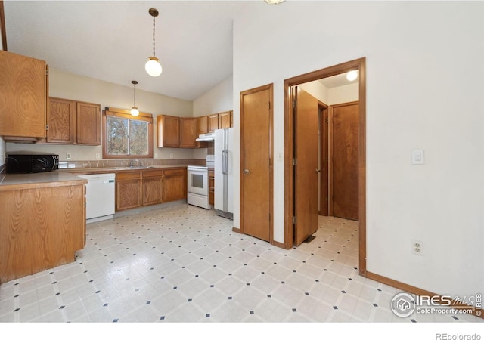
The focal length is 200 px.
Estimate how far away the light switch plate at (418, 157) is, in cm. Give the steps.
Edges: (417, 149), (417, 165)
Actual size ≈ 13.1 cm
Size in the image = 165 - 149 = 16 px
Distance from the camera = focal length · actual size / size in the image = 200 · 13.1 / 16 = 163.8 cm
